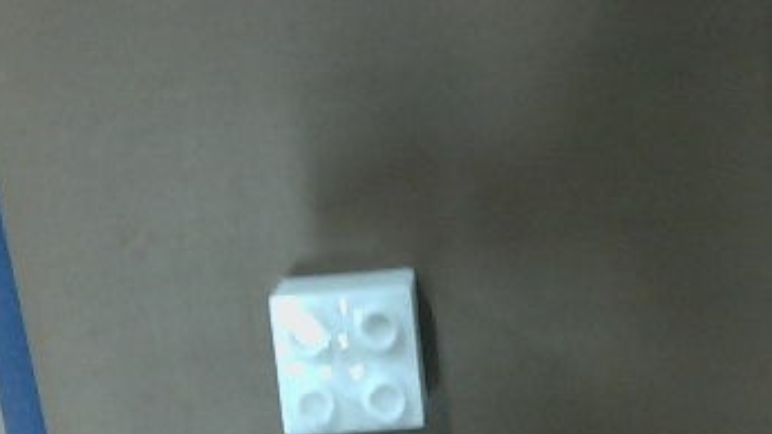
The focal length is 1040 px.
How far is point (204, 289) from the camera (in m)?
0.23
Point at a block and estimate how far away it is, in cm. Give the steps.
Location: (345, 327)
Opposite edges: (340, 273), (353, 431)
Apparent size = sqrt((353 - 340)^2 + (431 - 273)^2) = 159 px
Physical size: about 3.5 cm
Distance = focal length * physical size / apparent size = 1040 * 3.5 / 159 = 22.9 cm
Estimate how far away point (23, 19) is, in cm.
22.2
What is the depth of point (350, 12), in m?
0.22
